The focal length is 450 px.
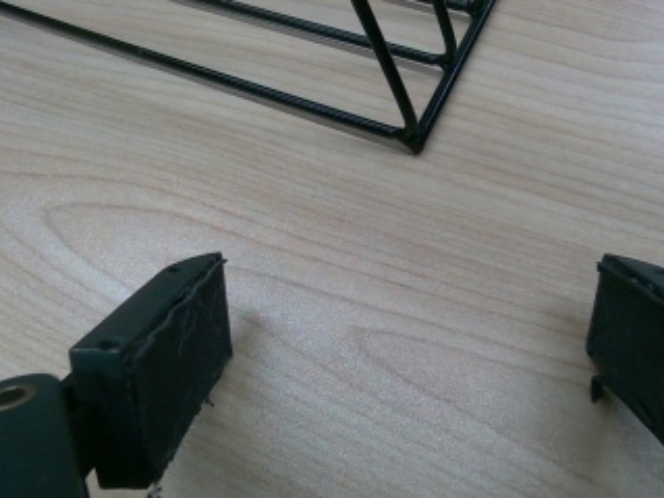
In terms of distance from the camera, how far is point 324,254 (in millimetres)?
113

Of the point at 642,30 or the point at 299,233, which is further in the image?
the point at 642,30

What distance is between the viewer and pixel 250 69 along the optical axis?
146mm

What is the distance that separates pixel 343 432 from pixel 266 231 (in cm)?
5.2

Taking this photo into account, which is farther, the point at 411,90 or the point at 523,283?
the point at 411,90

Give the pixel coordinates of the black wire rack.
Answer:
(411,129)

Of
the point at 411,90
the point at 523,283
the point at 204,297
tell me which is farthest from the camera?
the point at 411,90

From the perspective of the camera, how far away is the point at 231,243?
116mm

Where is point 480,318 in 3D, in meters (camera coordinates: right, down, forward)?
(0.034, 0.016, 0.102)

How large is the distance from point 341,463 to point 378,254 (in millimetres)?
48

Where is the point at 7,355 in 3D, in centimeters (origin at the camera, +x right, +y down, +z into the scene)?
(-7.3, 2.4, 10.7)

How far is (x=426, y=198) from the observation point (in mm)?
118

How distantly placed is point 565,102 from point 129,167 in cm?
12.9

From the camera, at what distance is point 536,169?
0.12 metres

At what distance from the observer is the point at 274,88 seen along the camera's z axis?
0.14 metres

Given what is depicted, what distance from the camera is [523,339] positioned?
0.323 ft

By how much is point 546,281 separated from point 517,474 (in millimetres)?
44

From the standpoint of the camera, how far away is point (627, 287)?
0.07 m
